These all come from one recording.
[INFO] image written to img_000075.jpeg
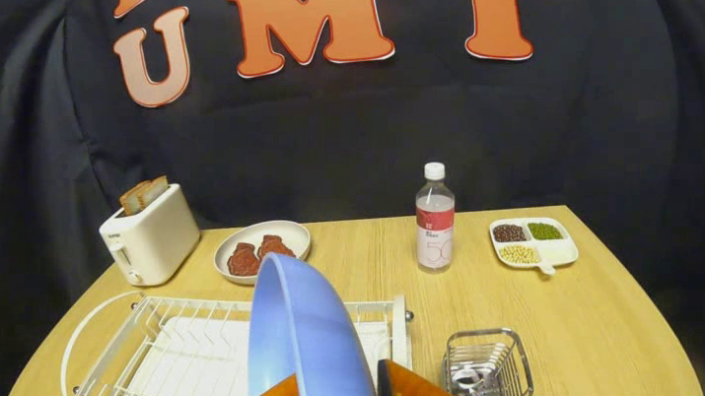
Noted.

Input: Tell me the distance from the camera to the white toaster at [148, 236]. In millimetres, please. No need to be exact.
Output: 505mm
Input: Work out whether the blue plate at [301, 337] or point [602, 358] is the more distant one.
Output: point [602, 358]
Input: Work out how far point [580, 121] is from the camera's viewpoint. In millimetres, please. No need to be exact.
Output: 588mm
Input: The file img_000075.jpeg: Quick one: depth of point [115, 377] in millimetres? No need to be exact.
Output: 303mm
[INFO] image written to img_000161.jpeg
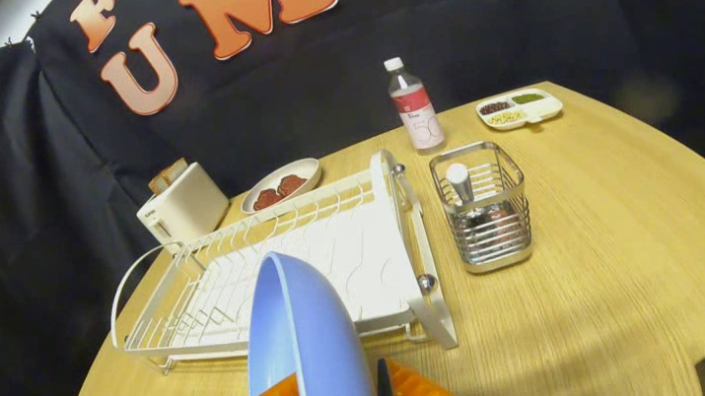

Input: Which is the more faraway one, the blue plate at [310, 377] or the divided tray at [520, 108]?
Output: the divided tray
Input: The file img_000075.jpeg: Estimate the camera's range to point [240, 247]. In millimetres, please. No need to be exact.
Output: 618mm
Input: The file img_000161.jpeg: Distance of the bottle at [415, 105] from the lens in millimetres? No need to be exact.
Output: 483mm
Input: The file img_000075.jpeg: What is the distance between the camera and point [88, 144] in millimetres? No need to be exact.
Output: 766mm
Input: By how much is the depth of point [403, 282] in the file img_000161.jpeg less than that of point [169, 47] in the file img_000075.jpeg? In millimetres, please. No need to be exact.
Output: 442mm
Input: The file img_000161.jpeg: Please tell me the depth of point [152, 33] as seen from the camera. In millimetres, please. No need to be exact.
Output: 661mm
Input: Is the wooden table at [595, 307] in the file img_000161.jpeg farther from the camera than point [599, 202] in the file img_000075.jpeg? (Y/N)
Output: N
